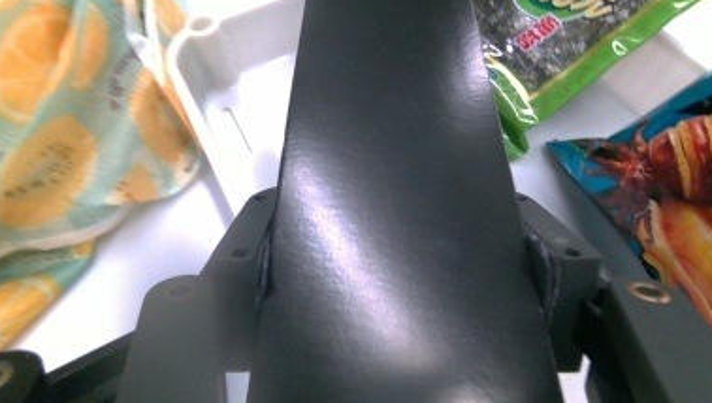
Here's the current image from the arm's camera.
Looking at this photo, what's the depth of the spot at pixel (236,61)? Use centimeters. Around 21.8 centimeters
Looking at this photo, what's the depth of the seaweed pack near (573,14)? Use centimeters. Around 18.7 centimeters
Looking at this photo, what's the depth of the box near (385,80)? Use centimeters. Around 9.8 centimeters
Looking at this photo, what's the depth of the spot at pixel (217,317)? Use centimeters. Around 6.0 centimeters
